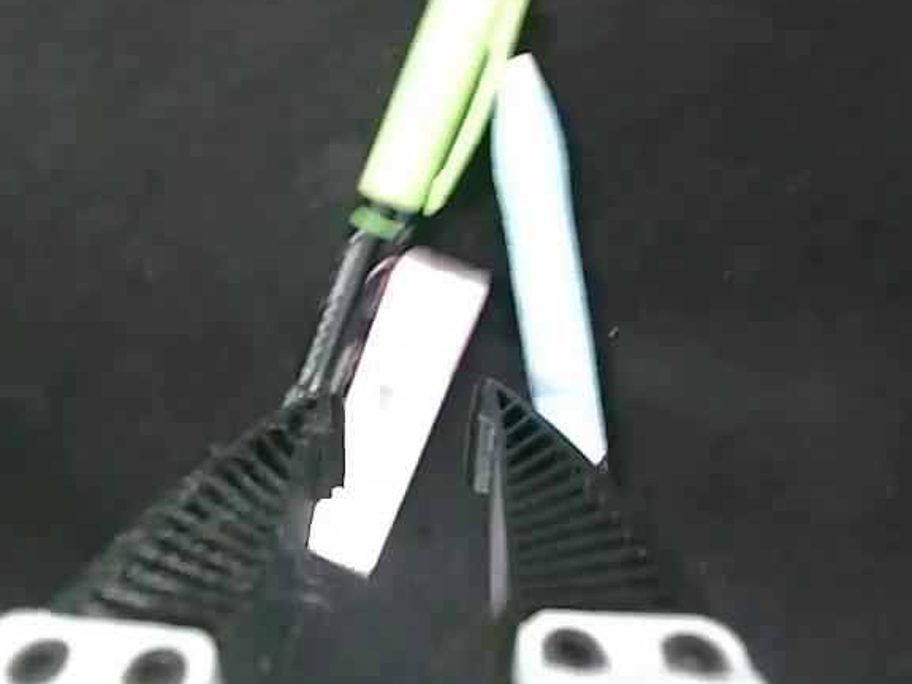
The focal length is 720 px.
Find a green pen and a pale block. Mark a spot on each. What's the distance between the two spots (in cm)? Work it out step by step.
Green pen: pixel (437, 84), depth ~ 12.0 cm
Pale block: pixel (393, 387), depth ~ 13.2 cm
Gap across the image ~ 5.2 cm
Depth gap = 13.2 - 12.0 = 1.2 cm
Total distance = sqrt(gap across the image**2 + depth gap**2) = sqrt(5.2**2 + 1.2**2) = 5.3 cm
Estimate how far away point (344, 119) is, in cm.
13.4
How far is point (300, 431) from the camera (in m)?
0.117
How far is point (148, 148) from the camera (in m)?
0.140
